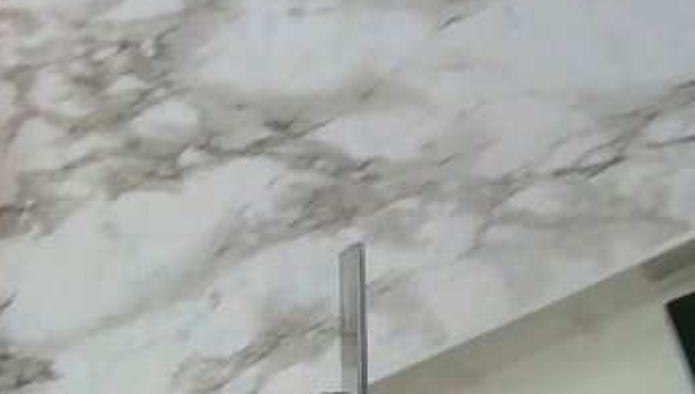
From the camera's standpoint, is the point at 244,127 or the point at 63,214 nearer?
the point at 244,127

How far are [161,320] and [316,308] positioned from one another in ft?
0.288

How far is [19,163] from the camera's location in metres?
0.515

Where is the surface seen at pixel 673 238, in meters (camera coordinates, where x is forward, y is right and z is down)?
(0.353, 0.135, 0.017)

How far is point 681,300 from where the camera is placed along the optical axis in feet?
1.136

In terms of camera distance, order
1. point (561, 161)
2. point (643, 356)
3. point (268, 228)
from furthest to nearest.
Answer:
point (268, 228) > point (561, 161) > point (643, 356)

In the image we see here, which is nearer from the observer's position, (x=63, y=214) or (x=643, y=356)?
(x=643, y=356)

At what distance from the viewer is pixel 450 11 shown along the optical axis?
1.400 ft

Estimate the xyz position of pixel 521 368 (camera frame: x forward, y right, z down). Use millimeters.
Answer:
(367, 75, 74)

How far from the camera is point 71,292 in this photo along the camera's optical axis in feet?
1.562

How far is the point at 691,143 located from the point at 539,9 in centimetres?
9.6

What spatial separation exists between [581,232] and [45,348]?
291 millimetres

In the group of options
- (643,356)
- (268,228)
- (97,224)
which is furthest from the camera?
(97,224)

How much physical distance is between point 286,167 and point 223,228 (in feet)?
0.146

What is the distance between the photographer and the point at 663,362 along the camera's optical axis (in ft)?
1.128

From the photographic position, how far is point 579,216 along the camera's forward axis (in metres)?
0.375

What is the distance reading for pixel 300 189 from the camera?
0.435 m

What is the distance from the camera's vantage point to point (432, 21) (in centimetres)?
42.9

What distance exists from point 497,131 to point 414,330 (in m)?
0.098

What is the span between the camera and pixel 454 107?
1.354ft

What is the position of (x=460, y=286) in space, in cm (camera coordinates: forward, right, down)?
(38.8, 5.1, 4.0)

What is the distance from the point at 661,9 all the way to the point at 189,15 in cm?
24.7
